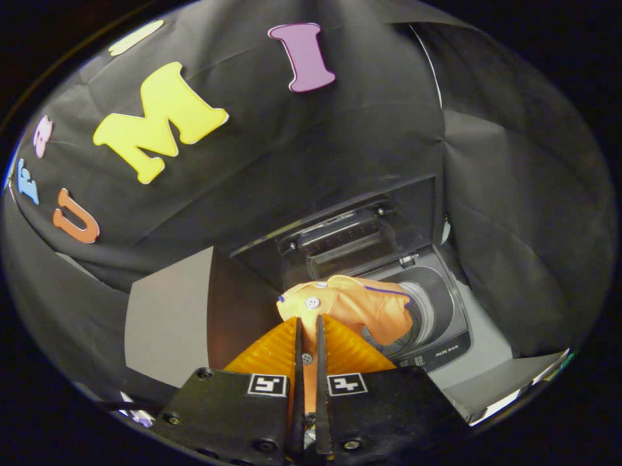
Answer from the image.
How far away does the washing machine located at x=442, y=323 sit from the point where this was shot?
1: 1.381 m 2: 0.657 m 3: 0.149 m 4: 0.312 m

4

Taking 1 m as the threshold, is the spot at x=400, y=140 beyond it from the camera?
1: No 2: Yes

1

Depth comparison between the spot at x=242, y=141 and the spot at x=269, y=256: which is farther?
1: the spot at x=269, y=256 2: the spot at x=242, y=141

2

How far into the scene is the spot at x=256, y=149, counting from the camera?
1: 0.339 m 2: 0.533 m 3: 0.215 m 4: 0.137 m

2

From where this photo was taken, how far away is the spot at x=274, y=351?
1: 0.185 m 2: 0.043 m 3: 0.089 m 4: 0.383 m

3

